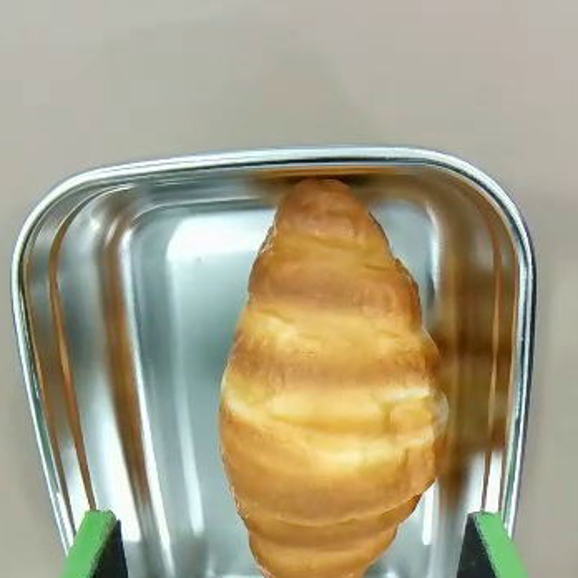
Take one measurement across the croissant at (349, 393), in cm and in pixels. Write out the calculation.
True size ≈ 6.3 cm
Opposite edges: (219, 416), (438, 378)
Size in pixels = sqrt((438 - 219)^2 + (416 - 378)^2) = 222 px
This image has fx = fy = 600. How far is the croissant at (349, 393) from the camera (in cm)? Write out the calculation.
Depth = focal length * true size / size in pixels = 600 * 6.3 / 222 = 17.0 cm
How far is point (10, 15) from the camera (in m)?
0.17
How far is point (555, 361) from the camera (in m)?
0.19
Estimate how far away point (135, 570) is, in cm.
20.7
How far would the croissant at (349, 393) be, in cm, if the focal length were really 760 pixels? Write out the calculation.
Depth = focal length * true size / size in pixels = 760 * 6.3 / 222 = 21.6 cm
